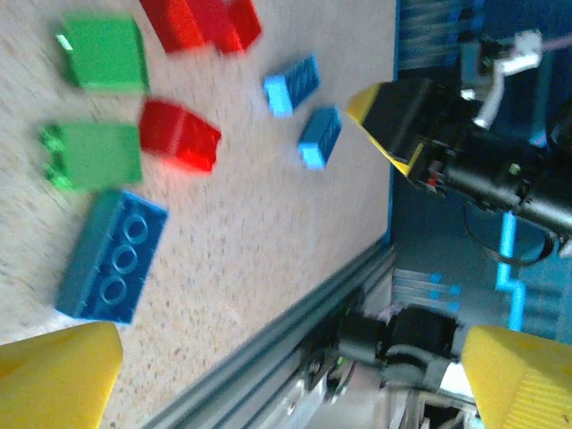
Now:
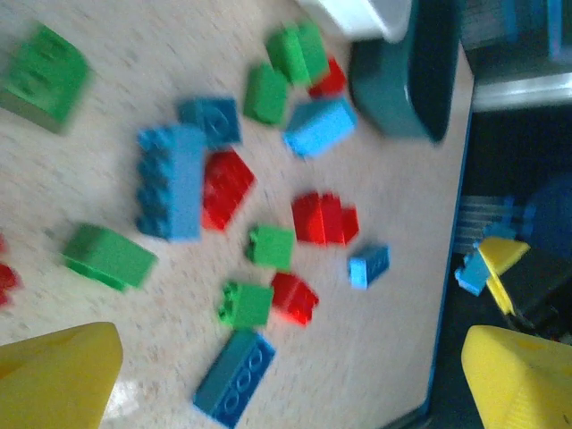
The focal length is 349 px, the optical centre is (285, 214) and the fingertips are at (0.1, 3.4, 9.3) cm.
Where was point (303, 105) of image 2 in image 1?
out of view
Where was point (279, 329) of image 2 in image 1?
[177, 184]
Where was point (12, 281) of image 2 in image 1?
out of view
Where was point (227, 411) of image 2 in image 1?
[111, 303]
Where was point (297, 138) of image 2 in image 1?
out of view
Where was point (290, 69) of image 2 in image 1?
out of view
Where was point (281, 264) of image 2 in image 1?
[131, 81]
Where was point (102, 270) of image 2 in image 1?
out of view
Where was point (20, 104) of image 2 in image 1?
out of view
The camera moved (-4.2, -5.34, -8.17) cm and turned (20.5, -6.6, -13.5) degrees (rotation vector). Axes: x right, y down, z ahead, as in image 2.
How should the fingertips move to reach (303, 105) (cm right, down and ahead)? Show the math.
Same point in image 1: out of view, so can't triangulate
Depth by eye ≈ 29.8 cm
Right of the camera = (x − centre x) × depth / focal length = (303 − 285) × 29.8 / 349 = 1.5 cm
Down from the camera = (y − centre y) × depth / focal length = (105 − 214) × 29.8 / 349 = -9.3 cm
From the fingertips = (right, down, depth) − fingertips = (1.5, -9.3, 29.8) − (0.1, 3.4, 9.3) = (1.4, -12.7, 20.5) cm
If I closed now, would that point be between the fingertips? no
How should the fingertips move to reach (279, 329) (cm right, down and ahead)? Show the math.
Same point in image 1: (177, 184)
Lens distortion: small
Corrected for the turn = (177, 184) rotated by (-20.5, 6.6, 13.5) degrees = (213, 289)
Parallax in x = 213 − 279 = -66 px
Pixels from centre = 213 − 285 = -72 px
Depth = (focal length × move right − pixels from centre × move ahead) / parallax = (349 × (-4.2) − (-72) × (-8.17)) / (-66) = (-1465.8 − 588.24) / (-66) = -2054.04 / (-66) = 31.1 cm
Right of the camera = (x − centre x) × depth / focal length = (279 − 285) × 31.1 / 349 = -0.5 cm
Down from the camera = (y − centre y) × depth / focal length = (329 − 214) × 31.1 / 349 = 10.2 cm
From the fingertips = (right, down, depth) − fingertips = (-0.5, 10.2, 31.1) − (0.1, 3.4, 9.3) = (-0.6, 6.8, 21.8) cm
If I closed now, would that point be between the fingertips? no
